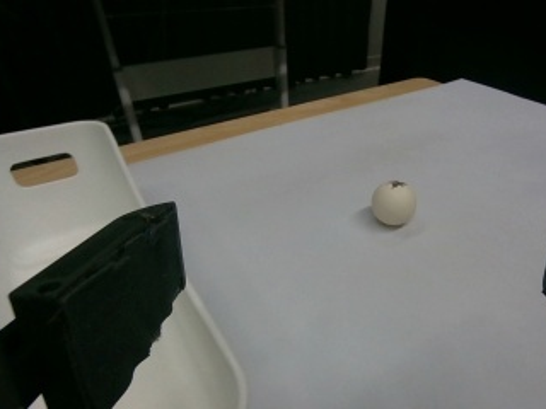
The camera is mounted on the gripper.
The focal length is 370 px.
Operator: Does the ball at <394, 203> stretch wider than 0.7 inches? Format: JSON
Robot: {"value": true}
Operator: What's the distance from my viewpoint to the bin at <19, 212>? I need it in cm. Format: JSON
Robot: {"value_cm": 27.9}
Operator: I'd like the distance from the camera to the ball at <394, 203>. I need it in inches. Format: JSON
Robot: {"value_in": 12.5}
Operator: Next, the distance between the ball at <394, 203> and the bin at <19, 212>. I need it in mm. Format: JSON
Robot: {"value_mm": 294}
